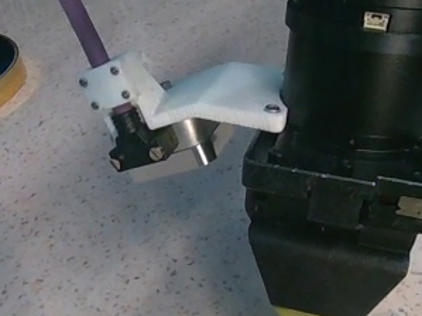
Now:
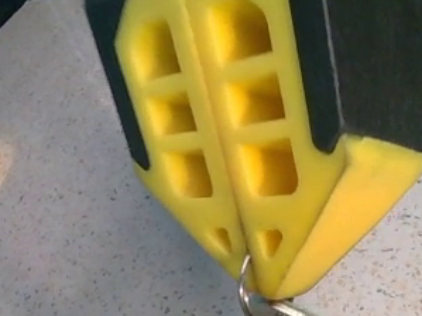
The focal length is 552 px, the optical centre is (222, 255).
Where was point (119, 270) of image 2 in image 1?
[130, 220]
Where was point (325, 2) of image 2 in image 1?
moved
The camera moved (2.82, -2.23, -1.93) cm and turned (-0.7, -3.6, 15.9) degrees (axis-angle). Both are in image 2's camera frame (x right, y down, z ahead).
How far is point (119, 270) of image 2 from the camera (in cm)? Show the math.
In image 1: (130, 220)
Lens distortion: small
Without the rotation = (130, 220) rotated by (0.7, 3.6, -15.9) degrees = (158, 235)
Disparity in x = 158 − 119 = 39 px
Pixels from centre = 158 − 222 = -64 px
Depth = (focal length × move right − pixels from centre × move ahead) / disparity = (552 × 2.82 − (-64) × (-1.93)) / 39 = (1556.64 − 123.52) / 39 = 1433.12 / 39 = 36.7 cm
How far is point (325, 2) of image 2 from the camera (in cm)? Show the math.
In image 1: it moved, so can't triangulate
Estimated depth ≈ 7.8 cm
